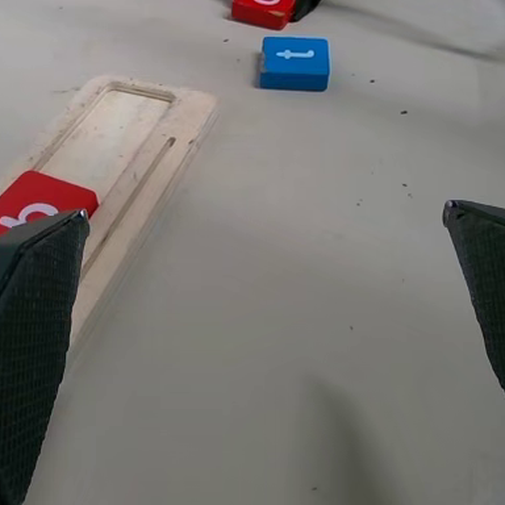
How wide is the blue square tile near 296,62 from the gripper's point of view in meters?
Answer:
Maybe 0.03 metres.
